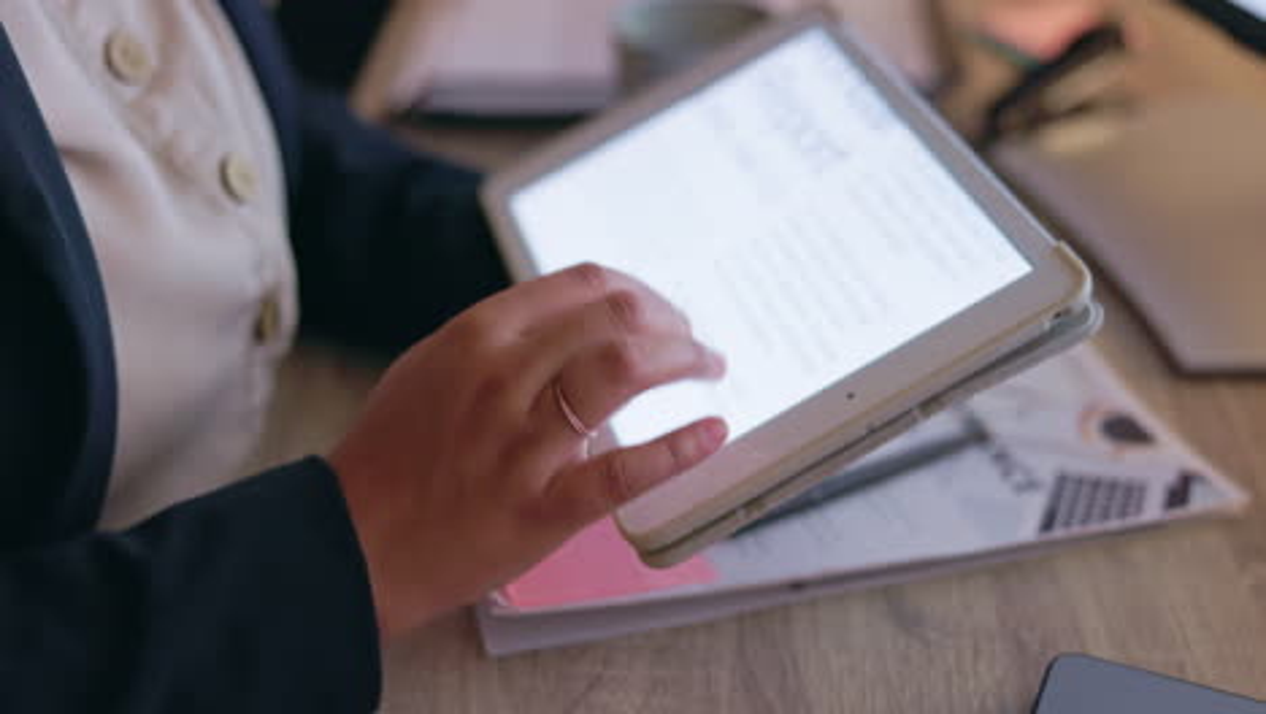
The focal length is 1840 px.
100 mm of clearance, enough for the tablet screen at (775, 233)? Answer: Nope
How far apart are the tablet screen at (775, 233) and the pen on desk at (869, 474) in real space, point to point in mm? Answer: Around 91 mm
